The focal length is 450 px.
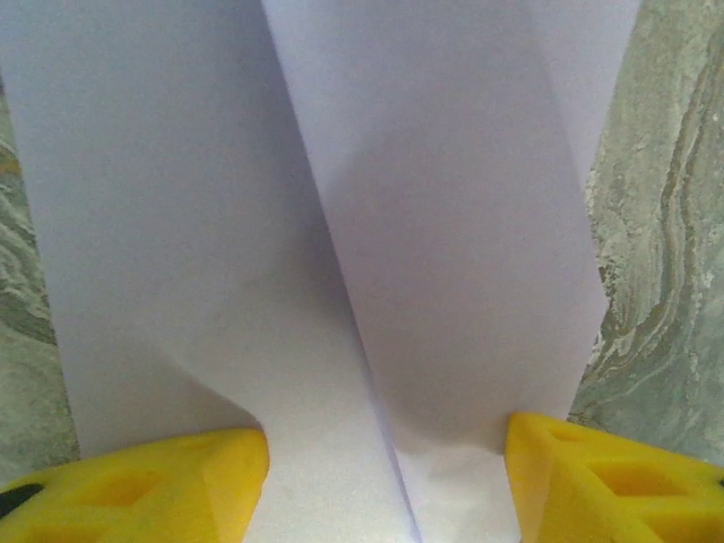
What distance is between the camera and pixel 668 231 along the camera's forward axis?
0.10 m

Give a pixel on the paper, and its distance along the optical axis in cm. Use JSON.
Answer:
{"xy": [373, 226], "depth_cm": 7.1}

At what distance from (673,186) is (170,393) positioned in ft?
0.34

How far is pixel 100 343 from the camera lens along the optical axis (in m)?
0.06

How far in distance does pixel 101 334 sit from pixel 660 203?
10.6cm

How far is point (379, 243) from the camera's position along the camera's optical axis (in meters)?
0.07

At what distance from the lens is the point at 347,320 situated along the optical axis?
0.251 feet

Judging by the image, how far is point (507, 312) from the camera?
8.9 cm

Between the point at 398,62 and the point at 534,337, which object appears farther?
the point at 534,337

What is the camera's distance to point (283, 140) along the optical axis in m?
0.06

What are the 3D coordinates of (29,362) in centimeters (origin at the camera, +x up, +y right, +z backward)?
(-1.3, -4.7, -6.1)

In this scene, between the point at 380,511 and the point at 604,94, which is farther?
the point at 380,511

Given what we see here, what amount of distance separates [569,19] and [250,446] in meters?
0.09

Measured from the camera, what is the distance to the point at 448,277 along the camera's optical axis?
8.0cm

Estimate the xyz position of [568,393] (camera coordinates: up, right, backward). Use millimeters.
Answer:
(-30, 49, -108)

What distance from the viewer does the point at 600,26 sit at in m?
0.07
